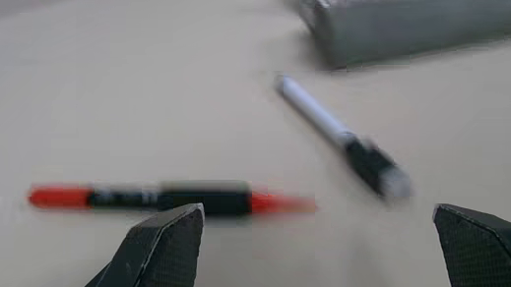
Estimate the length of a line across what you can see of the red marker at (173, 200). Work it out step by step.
True size ≈ 14.1 cm
Edges: (30, 200), (312, 200)
Apparent size = 312 - 30 = 282 px
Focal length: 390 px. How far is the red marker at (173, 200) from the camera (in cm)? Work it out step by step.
Distance from the camera = focal length × true size / apparent size = 390 × 14.1 / 282 = 19.5 cm
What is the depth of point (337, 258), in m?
0.154
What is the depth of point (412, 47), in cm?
24.7
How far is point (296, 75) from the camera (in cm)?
24.7
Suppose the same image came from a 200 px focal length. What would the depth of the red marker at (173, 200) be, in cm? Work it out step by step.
Distance from the camera = focal length × true size / apparent size = 200 × 14.1 / 282 = 10.0 cm
